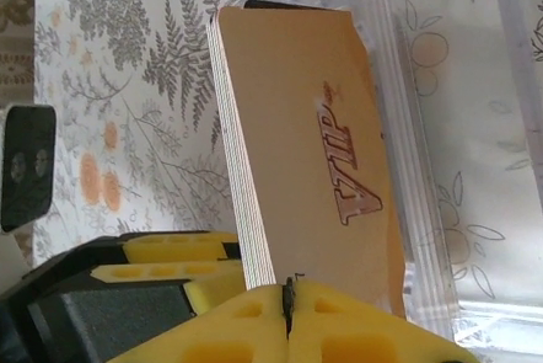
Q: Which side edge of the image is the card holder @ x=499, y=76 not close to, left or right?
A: Left
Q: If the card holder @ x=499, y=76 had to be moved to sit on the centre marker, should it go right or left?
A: Left
